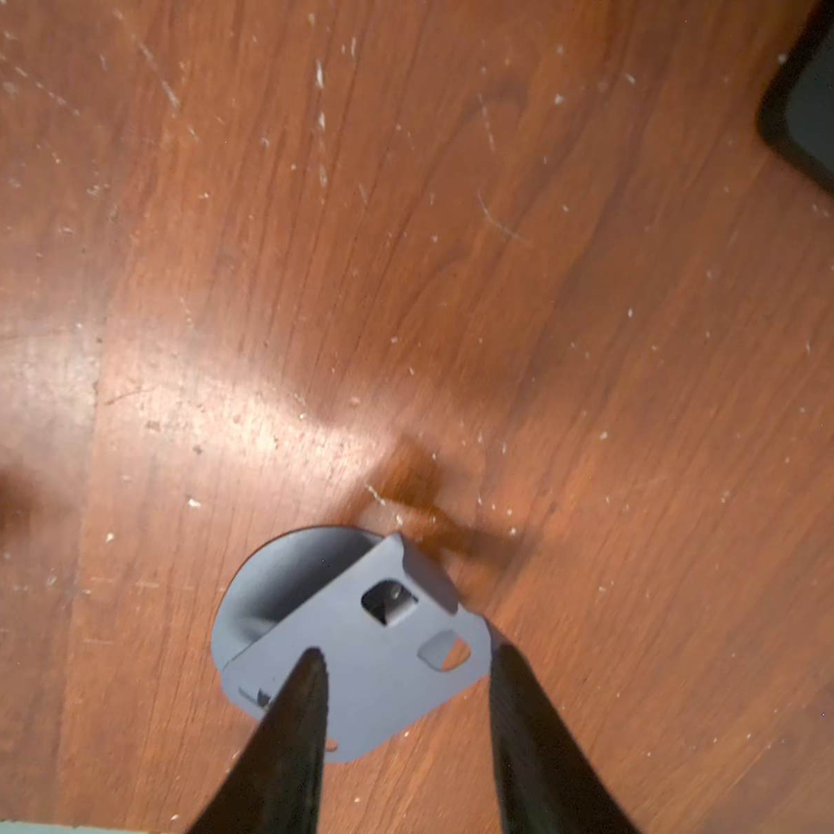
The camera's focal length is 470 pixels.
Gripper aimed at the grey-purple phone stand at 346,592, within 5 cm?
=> Yes.
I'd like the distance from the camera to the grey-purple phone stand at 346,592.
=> 13.3 cm.
